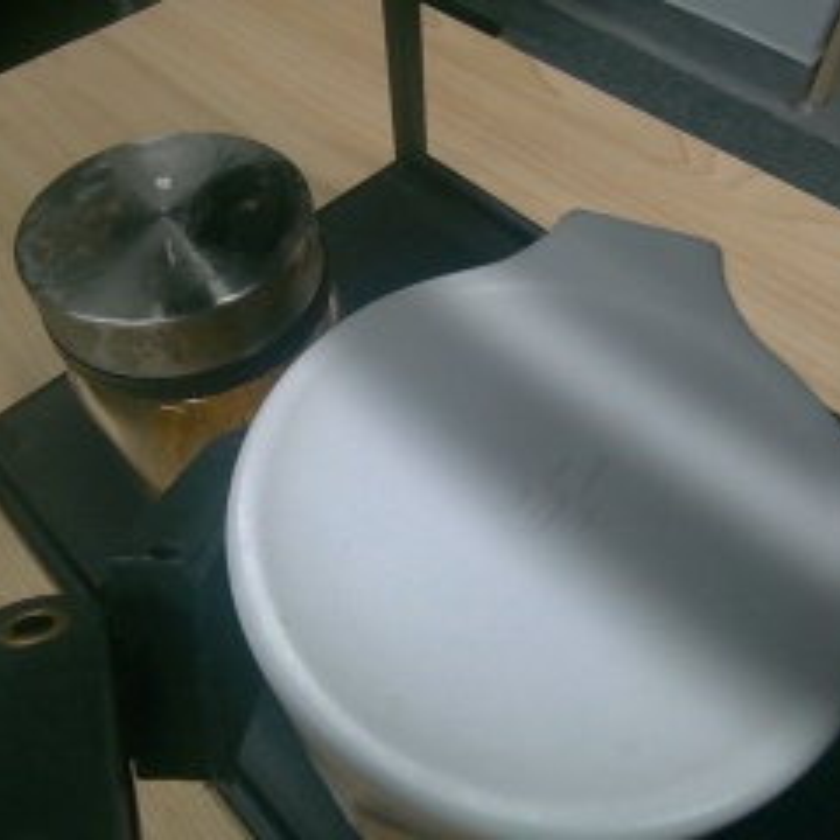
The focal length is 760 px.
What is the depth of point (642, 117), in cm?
36.9
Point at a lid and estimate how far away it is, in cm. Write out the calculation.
Position in the image: (169, 239)
Edges: (25, 286), (316, 228)
Span in pixels = √((316 − 25)² + (286 − 228)²) = 297 px
Physical span ≈ 5.9 cm
Depth = focal length × physical span / span in pixels = 760 × 5.9 / 297 = 15.1 cm
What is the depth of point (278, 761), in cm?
19.9
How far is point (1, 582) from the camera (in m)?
0.238
